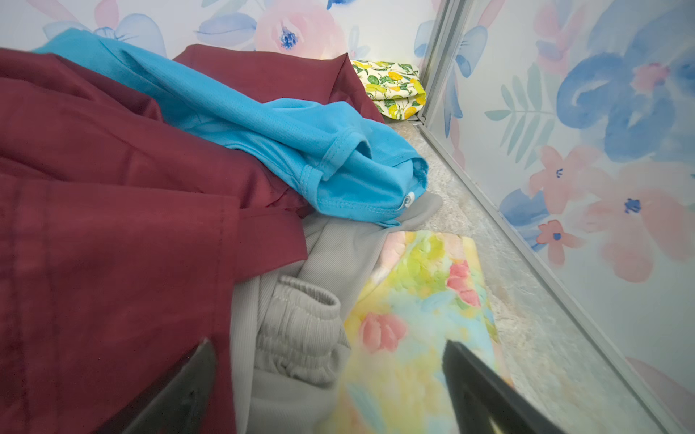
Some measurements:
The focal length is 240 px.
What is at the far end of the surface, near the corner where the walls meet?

It is a folded cloth with a yellow and green pattern on white.

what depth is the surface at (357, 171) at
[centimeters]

18 centimeters

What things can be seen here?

Clothes, patterned cloths, floral walls, a pale speckled surface, dark gripper tips

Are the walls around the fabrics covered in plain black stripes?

No, the walls are pale with a pattern of flowers and leaves.

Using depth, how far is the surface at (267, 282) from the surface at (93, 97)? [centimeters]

12 centimeters

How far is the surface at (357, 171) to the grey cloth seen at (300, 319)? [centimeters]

11 centimeters

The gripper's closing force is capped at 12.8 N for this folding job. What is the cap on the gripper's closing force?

12.8 N

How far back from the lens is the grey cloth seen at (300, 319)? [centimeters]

12 centimeters

